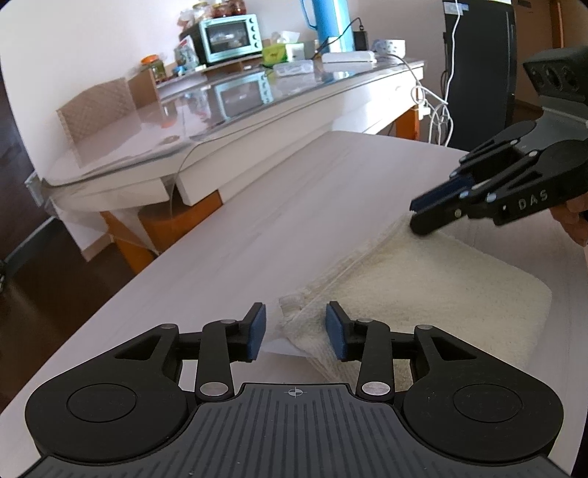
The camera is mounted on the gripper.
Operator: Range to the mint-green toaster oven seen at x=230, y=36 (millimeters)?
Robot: 1329
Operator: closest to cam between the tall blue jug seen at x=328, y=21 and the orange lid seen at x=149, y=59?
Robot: tall blue jug
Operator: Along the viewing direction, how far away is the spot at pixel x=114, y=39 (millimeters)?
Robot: 1009
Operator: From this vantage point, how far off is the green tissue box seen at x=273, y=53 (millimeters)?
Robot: 822
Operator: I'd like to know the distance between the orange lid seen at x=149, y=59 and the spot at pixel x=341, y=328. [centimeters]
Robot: 174.1
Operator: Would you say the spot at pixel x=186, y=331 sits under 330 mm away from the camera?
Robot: Yes.
